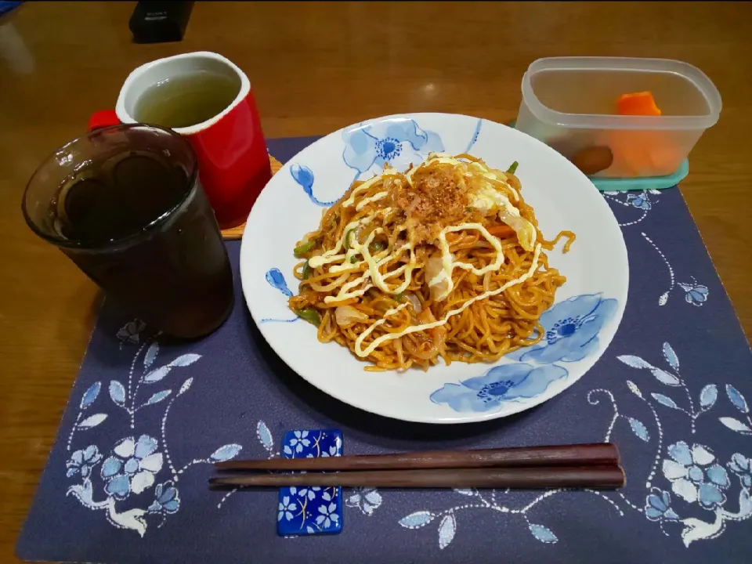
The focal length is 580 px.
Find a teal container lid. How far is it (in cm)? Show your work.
Pixel: (639, 181)
Endpoints: (509, 124), (683, 179)
Apparent size = √((683 - 509)² + (179 - 124)²) = 182 px
Physical size ≈ 13.7 cm
Distance = focal length · physical size / apparent size = 580 · 13.7 / 182 = 43.7 cm
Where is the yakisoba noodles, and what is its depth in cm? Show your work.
Pixel: (428, 266)
Endpoints: (301, 283), (567, 247)
Apparent size = √((567 - 301)² + (283 - 247)²) = 268 px
Physical size ≈ 16.5 cm
Distance = focal length · physical size / apparent size = 580 · 16.5 / 268 = 35.7 cm
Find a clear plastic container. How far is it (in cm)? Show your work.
Pixel: (594, 118)
Endpoints: (522, 101), (717, 120)
Apparent size = √((717 - 522)² + (120 - 101)²) = 196 px
Physical size ≈ 14.9 cm
Distance = focal length · physical size / apparent size = 580 · 14.9 / 196 = 44.1 cm
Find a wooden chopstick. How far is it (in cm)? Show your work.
Pixel: (441, 477)
Endpoints: (209, 480), (623, 477)
Apparent size = √((623 - 209)² + (480 - 477)²) = 414 px
Physical size ≈ 21.4 cm
Distance = focal length · physical size / apparent size = 580 · 21.4 / 414 = 30.0 cm
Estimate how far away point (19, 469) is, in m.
0.333
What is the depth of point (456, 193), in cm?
36.1
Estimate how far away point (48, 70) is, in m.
0.570
